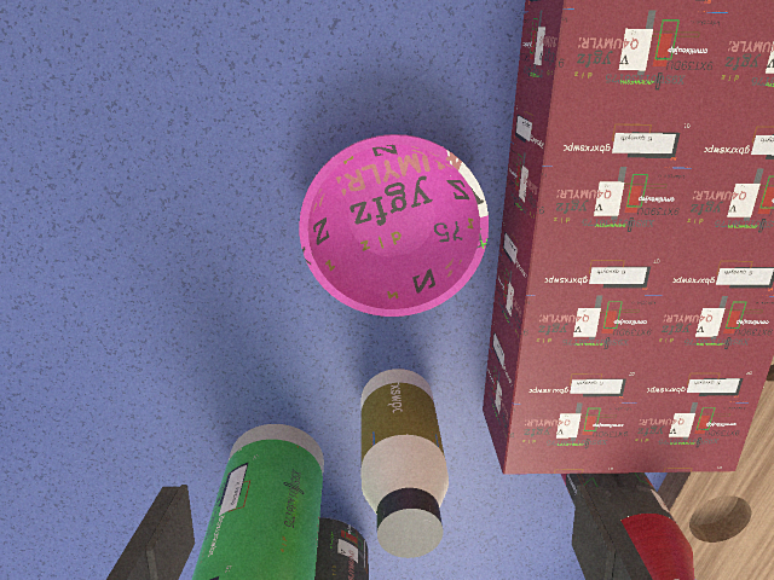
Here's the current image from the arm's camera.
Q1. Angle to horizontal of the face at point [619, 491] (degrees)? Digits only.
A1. 90

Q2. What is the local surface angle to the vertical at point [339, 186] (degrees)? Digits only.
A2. 50

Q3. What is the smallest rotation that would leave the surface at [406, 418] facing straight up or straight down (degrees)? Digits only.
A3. 90

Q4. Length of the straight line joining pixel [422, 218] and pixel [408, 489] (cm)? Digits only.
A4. 13.7

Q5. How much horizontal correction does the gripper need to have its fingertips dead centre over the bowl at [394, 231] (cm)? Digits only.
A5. 1.7

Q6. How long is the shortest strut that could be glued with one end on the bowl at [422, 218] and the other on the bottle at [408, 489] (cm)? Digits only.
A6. 5.0

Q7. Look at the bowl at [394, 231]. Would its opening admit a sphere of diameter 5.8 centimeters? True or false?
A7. True

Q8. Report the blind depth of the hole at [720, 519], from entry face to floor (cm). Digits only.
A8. 1.6

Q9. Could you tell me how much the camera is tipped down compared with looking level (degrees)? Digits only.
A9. 66

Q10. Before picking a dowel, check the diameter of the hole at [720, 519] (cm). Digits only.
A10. 4.1

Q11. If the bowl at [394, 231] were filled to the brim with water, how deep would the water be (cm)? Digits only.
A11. 2.6

